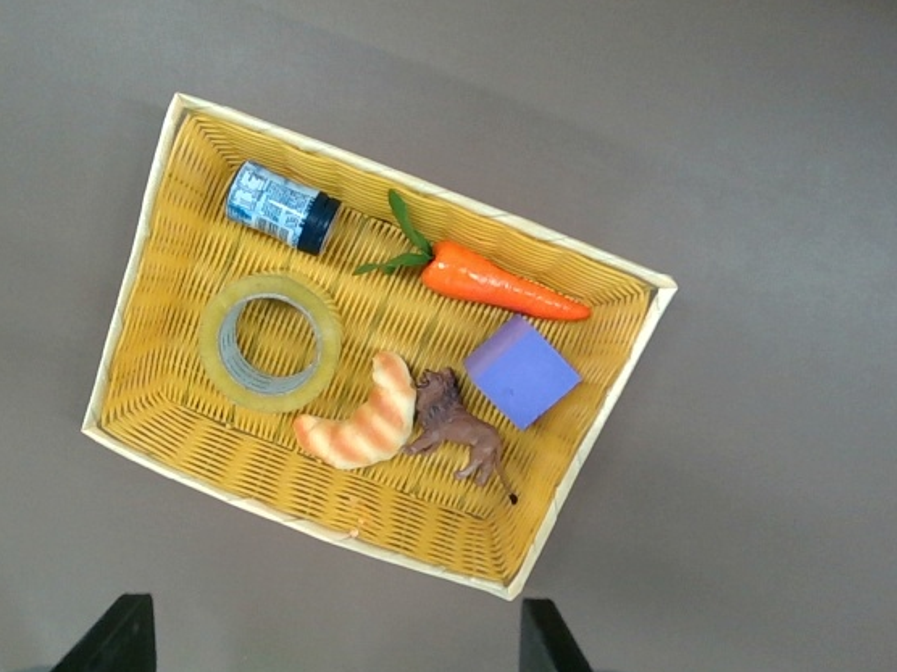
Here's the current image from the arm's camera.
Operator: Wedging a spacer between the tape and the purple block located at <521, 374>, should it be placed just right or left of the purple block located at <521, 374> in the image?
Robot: left
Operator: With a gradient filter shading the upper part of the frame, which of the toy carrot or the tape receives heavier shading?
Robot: the toy carrot
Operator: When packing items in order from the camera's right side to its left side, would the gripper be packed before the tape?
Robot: yes
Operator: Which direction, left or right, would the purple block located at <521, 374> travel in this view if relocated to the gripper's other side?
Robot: left
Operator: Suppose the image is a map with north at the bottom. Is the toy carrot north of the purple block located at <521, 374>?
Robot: no
